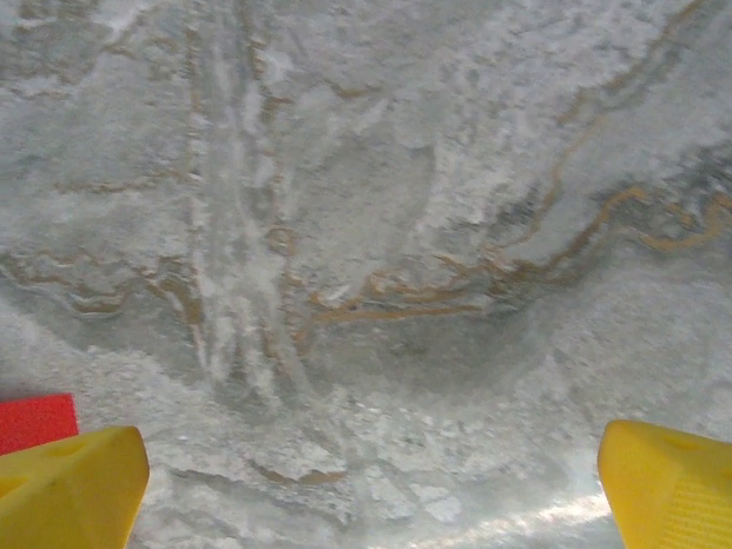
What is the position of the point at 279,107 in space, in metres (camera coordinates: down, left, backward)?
(-0.057, 0.029, -0.156)

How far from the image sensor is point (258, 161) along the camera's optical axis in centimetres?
16.2

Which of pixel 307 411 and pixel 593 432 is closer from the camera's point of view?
pixel 593 432

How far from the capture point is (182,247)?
0.177m

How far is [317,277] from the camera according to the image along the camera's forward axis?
15.8 centimetres

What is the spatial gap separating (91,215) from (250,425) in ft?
0.364

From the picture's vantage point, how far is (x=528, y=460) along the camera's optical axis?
0.455 feet

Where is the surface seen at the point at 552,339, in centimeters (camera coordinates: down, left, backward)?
(1.9, -5.4, -13.3)

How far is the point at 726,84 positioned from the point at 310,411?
0.506 ft

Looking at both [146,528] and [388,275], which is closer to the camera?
[388,275]

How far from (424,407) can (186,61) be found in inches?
5.87

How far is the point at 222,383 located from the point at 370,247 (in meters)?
0.081

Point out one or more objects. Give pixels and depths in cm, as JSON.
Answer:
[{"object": "paper", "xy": [31, 419], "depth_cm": 20.9}]

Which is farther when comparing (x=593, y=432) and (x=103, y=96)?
(x=103, y=96)

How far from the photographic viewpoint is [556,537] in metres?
0.138

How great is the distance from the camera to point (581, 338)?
130 millimetres

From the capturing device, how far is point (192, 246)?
17.6cm

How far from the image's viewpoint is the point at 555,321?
0.432 ft
